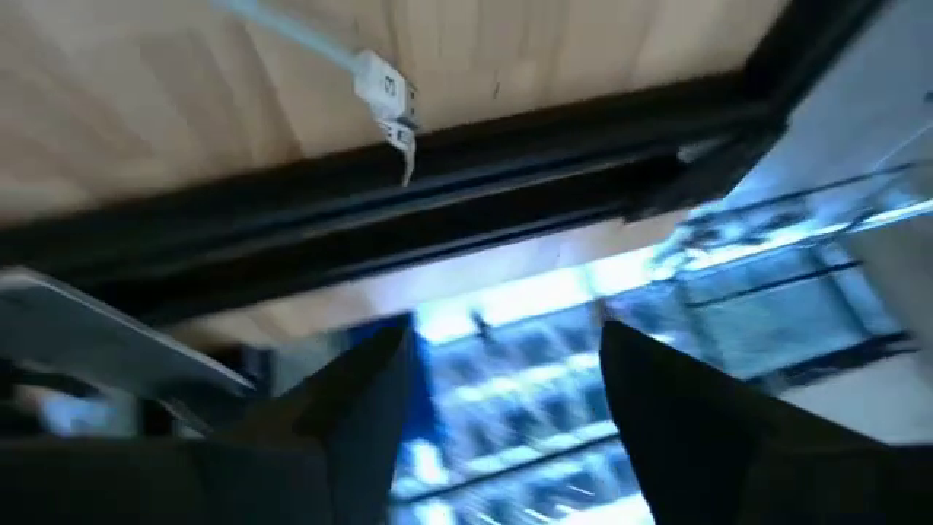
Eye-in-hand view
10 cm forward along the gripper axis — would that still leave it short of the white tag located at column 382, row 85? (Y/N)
N
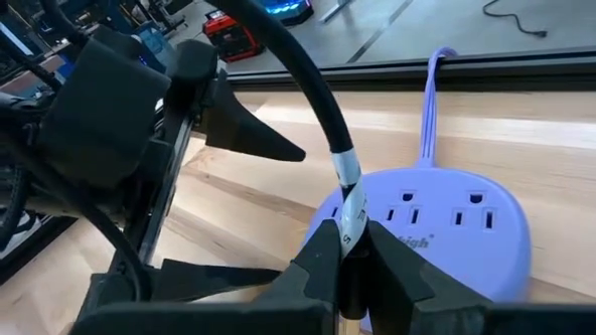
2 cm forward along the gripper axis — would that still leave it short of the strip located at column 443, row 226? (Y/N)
Y
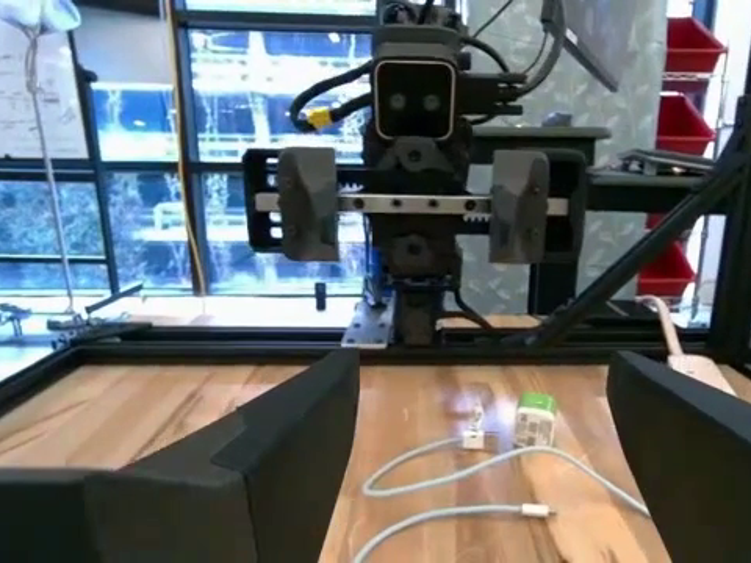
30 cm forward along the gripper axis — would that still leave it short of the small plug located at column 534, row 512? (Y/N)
N
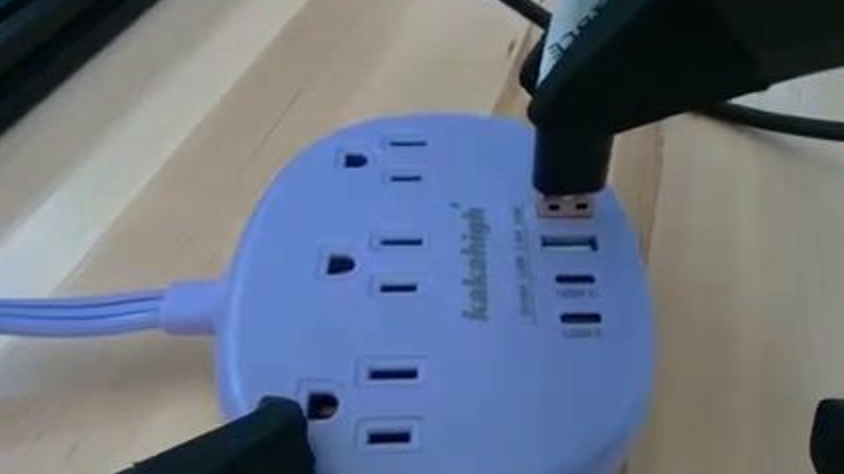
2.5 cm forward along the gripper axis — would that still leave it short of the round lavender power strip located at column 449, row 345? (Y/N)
N
